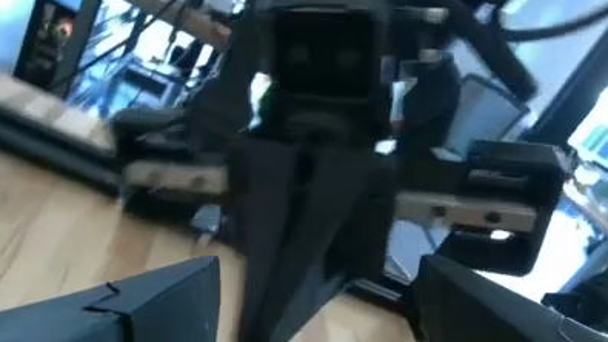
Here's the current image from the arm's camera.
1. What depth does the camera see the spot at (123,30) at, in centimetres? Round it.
283
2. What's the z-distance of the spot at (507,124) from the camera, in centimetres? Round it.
251
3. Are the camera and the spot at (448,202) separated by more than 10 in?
No.
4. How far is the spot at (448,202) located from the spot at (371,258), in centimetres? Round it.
4
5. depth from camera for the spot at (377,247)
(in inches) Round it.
8
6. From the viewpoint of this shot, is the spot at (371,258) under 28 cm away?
Yes.
